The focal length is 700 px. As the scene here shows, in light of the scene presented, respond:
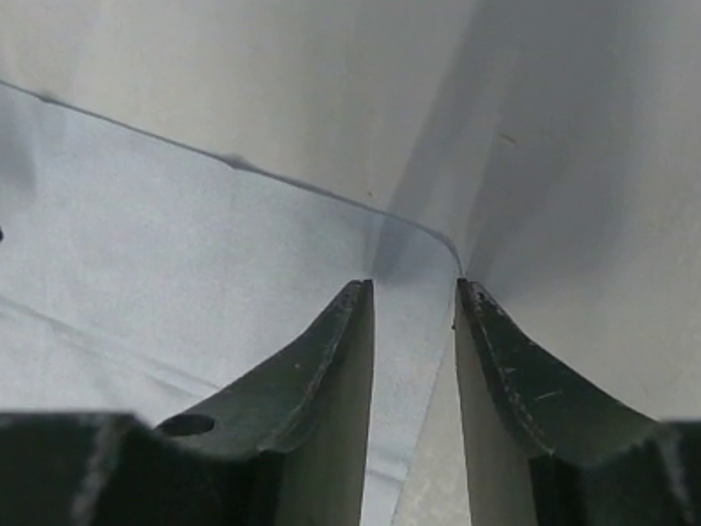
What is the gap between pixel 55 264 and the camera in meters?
0.195

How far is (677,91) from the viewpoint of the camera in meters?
0.121

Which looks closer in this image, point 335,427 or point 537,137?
point 335,427

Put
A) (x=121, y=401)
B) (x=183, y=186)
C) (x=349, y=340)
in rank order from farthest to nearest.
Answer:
(x=121, y=401)
(x=183, y=186)
(x=349, y=340)

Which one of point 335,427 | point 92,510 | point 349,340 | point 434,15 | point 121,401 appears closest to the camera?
point 92,510

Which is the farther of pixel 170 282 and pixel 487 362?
pixel 170 282

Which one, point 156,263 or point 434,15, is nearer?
point 434,15

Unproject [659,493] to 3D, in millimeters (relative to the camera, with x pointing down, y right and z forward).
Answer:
(11, 15, 32)

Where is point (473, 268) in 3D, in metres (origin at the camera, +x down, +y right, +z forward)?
(0.001, 0.027, 0.149)

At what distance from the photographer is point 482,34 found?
0.429 feet

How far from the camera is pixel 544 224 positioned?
14.0 cm

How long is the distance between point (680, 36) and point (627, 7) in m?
0.011

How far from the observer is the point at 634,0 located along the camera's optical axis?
0.388 feet

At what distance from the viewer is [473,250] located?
0.485ft

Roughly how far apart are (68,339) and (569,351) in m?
0.138

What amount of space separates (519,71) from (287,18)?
50 millimetres

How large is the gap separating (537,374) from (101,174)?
0.418 feet

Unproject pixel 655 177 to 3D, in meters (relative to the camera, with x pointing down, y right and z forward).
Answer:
(-0.016, 0.059, 0.128)

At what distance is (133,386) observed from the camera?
0.201 metres

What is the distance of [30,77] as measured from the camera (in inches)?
6.90

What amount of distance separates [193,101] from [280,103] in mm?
22

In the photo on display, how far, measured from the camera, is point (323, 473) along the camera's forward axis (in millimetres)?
74

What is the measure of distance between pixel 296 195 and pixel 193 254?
0.034 meters
